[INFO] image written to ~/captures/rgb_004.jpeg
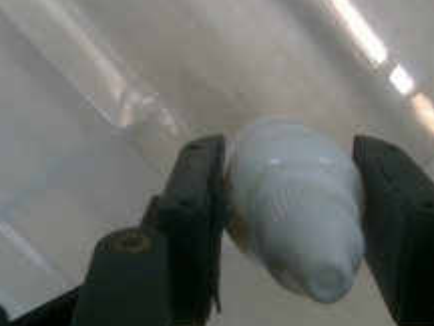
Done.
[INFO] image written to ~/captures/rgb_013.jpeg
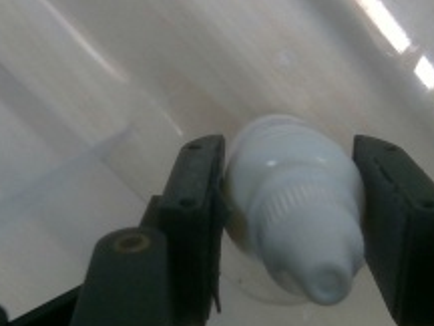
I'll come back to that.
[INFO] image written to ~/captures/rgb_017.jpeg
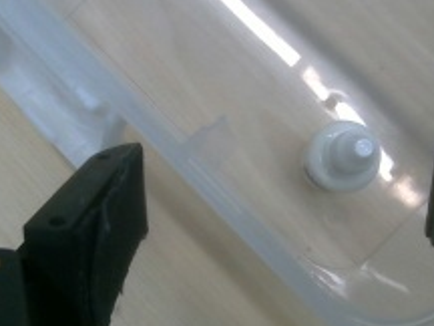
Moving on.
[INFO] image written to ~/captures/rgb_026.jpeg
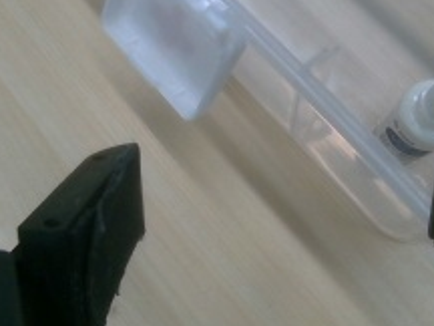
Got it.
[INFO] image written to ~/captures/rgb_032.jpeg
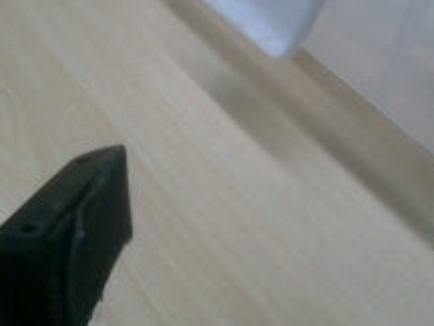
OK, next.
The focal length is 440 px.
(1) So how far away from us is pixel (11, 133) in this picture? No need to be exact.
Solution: 24 cm
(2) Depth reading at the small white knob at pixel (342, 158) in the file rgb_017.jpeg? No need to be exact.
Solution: 16 cm
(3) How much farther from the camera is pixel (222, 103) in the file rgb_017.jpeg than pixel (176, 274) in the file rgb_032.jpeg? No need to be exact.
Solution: 4 cm
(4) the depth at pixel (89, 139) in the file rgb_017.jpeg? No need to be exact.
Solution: 19 cm
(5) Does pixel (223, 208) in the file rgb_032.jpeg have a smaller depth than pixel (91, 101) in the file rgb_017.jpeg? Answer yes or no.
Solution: No
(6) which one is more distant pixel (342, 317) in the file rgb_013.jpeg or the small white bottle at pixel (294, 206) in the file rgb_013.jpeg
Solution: Pixel (342, 317) in the file rgb_013.jpeg
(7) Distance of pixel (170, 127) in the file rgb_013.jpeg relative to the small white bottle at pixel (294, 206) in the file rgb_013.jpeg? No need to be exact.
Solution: 8 cm
